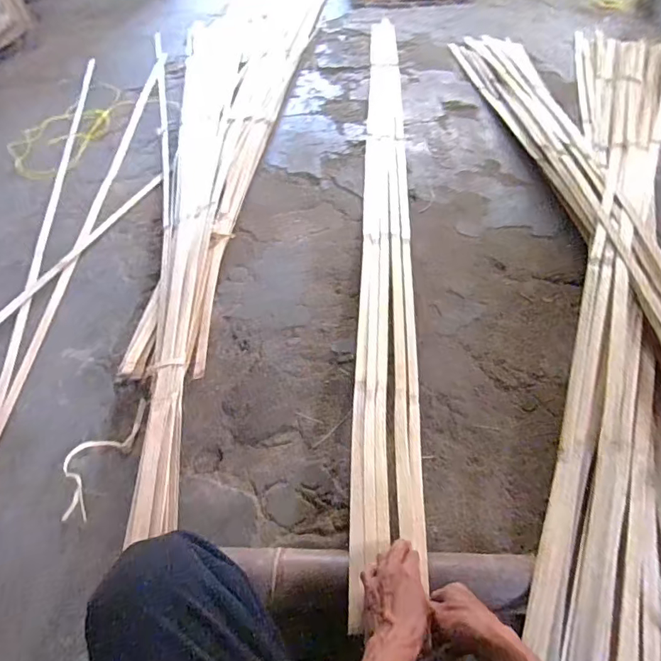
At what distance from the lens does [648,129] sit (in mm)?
1077

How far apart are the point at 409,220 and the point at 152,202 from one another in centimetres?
62.7

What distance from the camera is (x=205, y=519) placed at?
658 millimetres

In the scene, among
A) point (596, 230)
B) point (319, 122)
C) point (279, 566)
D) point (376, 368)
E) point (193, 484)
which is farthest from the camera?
point (319, 122)

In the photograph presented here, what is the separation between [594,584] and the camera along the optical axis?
579 mm

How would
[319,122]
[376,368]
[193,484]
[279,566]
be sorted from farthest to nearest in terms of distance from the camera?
[319,122]
[376,368]
[193,484]
[279,566]

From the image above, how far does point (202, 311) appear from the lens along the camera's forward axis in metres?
0.86

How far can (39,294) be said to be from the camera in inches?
37.14

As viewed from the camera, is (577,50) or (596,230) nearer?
(596,230)

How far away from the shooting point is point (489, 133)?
119.9 cm

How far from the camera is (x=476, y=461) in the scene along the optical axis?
2.322 feet

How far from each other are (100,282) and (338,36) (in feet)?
4.04

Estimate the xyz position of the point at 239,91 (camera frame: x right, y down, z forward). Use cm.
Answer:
(-27.5, -71.8, 136.8)

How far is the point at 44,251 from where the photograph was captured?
1017 mm

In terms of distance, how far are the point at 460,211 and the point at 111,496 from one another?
0.89 meters

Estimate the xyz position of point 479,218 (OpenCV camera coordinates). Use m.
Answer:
(0.332, -0.249, 1.017)

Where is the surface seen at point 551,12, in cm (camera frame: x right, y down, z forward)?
(76.0, -109.5, 156.5)

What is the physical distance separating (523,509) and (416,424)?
0.627 feet

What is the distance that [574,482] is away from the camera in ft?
2.09

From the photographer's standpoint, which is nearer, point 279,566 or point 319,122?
point 279,566

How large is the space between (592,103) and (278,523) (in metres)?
1.34

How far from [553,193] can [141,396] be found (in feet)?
3.16

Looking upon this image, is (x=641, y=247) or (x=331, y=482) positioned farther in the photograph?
(x=641, y=247)
